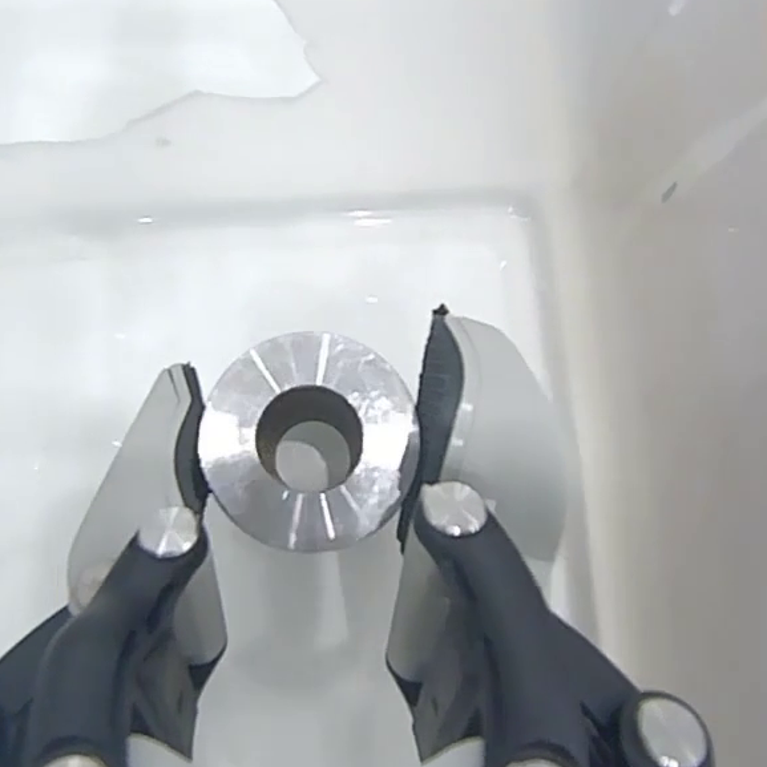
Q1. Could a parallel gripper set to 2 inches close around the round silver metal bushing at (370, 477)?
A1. Yes

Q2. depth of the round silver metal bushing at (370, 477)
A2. Around 4.2 inches.

